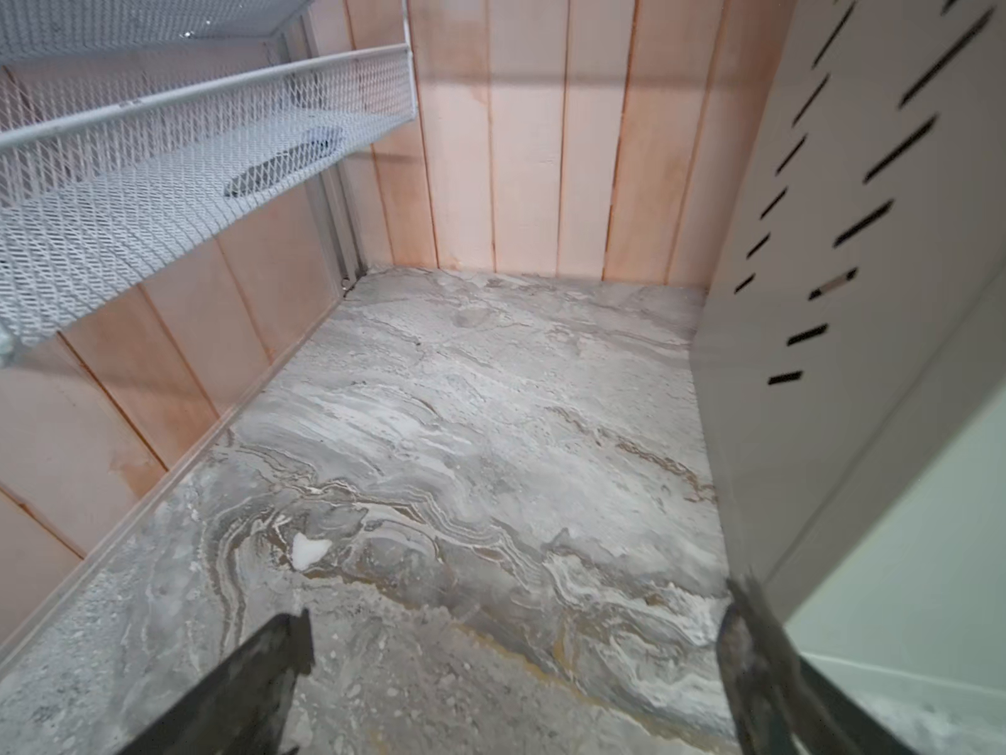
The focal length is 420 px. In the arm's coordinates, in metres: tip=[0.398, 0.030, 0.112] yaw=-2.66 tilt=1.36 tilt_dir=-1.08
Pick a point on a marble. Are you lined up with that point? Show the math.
Marble: pixel (475, 436)
Going straight down, the gripper lands: below the image
Error right in the image ≈ -0.021 m
Error up in the image ≈ 0.156 m
Image right, in the arm's axes = (cos(yaw), sin(yaw)) = (cos(-2.66), sin(-2.66)) = (-0.886, -0.463)
Image up, in the arm's axes = (-sin(yaw), cos(yaw)) = (0.463, -0.886)
Move = error right × image right + error up × image up = -0.021 × (-0.886, -0.463) + 0.156 × (0.463, -0.886) = (0.091, -0.128) m
Goal = tip + move = (0.398, 0.030) + (0.091, -0.128) = (0.489, -0.098) m
Length of the move = √(0.091² + (-0.128)²) = 0.157 m
Lined up (within 0.02 m)? 0.157 ≥ 0.02, so no
